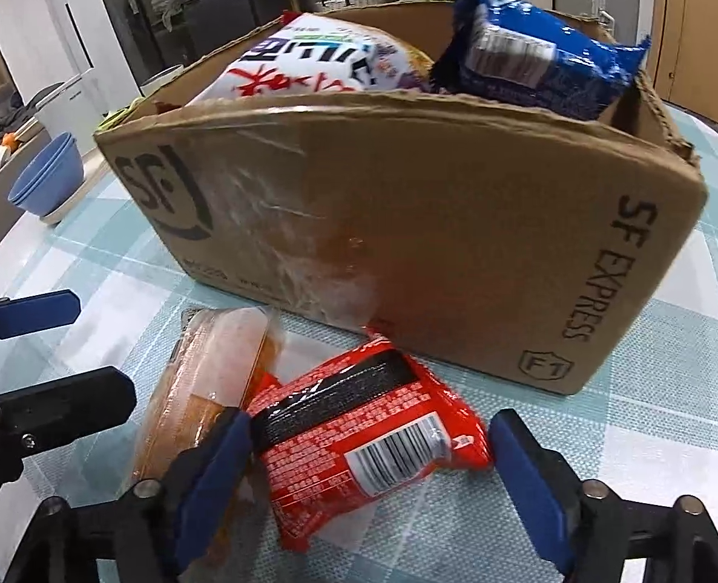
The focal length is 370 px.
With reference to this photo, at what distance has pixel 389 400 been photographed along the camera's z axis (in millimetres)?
121

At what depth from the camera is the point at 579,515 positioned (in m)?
0.059

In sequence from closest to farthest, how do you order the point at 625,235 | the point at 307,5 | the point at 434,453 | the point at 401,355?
the point at 625,235 < the point at 434,453 < the point at 401,355 < the point at 307,5

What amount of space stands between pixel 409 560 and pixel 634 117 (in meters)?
0.174

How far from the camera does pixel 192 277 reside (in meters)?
0.214

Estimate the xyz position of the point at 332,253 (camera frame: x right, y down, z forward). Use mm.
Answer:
(-9, -13, 131)

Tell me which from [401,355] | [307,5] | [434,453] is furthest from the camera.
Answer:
[307,5]

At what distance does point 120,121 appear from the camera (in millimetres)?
141

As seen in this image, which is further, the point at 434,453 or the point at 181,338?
the point at 181,338

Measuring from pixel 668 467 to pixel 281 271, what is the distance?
195 mm

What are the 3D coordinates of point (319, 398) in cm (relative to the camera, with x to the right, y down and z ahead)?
(-1.4, 3.7, 12.5)

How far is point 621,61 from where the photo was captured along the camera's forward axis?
0.085 metres

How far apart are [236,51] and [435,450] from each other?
0.246 meters

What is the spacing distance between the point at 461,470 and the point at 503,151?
11.6 cm

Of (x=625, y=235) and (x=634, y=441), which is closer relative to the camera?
(x=625, y=235)

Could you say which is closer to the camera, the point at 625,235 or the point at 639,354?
the point at 625,235

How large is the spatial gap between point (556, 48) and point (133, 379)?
0.247m

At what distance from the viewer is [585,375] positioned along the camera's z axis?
11.9 cm

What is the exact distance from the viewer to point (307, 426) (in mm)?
120

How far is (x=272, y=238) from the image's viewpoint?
139 mm

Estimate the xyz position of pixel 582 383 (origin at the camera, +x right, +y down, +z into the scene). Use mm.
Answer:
(89, 35, 125)

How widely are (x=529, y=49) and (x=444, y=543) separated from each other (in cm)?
17.5

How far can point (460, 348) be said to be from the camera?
0.143m
